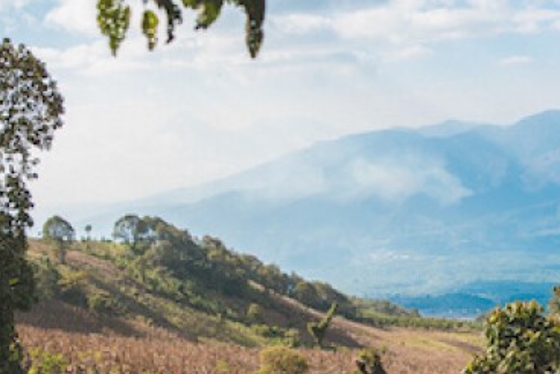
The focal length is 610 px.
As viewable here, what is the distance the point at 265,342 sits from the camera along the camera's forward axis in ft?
191

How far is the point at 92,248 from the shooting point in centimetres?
8065

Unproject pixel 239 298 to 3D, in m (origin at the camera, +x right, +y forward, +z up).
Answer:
(-4.68, 76.05, -14.10)

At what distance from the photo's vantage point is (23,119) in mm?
15175

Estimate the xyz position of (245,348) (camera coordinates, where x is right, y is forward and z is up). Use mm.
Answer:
(-2761, 52520, -14152)

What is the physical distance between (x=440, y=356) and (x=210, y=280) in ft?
99.7

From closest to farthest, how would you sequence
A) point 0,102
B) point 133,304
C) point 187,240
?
point 0,102 < point 133,304 < point 187,240

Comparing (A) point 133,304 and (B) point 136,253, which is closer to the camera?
(A) point 133,304

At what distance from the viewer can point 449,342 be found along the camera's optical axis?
73.0 m

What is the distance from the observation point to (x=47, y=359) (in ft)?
97.2

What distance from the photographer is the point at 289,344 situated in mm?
53716

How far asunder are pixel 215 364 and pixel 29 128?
2499cm

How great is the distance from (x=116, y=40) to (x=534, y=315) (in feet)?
27.7

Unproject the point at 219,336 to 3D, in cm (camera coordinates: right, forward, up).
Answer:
(-543, 5776, -1431)

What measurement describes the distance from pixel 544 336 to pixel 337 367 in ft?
107

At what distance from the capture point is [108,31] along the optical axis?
2.30m

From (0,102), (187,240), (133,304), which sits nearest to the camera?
(0,102)

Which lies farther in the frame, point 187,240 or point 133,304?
point 187,240

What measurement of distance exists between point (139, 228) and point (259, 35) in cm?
8343

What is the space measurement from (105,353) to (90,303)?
73.2ft

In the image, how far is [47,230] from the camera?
7727cm

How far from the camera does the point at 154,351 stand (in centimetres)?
3827
